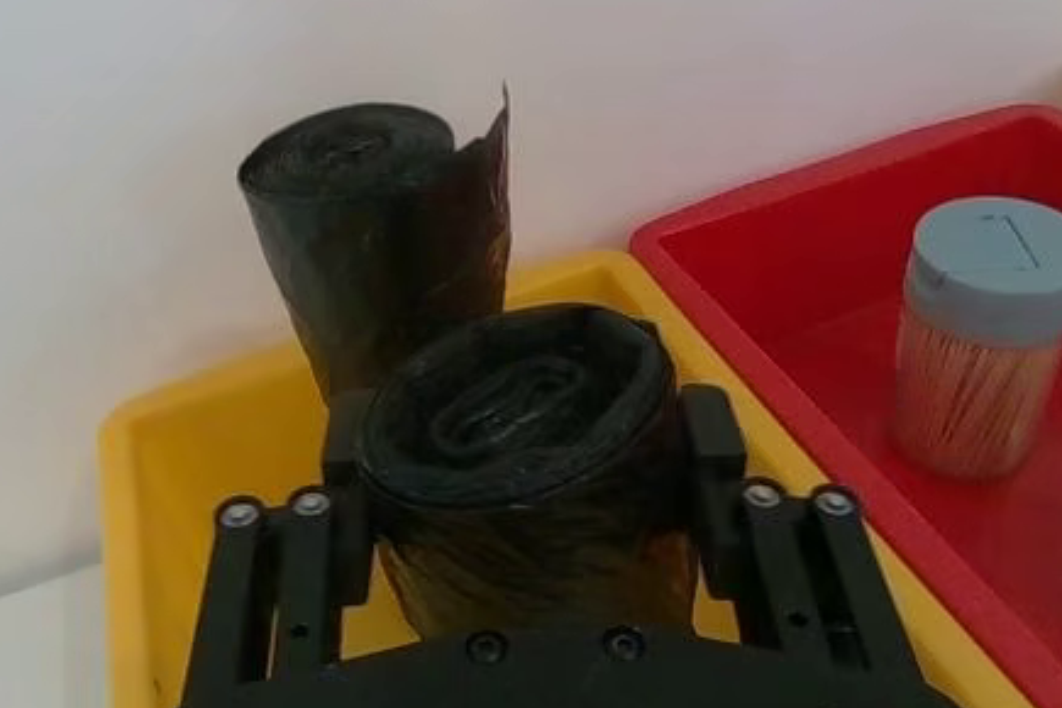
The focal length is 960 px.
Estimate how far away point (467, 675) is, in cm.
11.1
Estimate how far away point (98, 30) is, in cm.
26.5
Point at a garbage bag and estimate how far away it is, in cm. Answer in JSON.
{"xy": [384, 220], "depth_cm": 20.8}
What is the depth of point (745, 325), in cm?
39.4
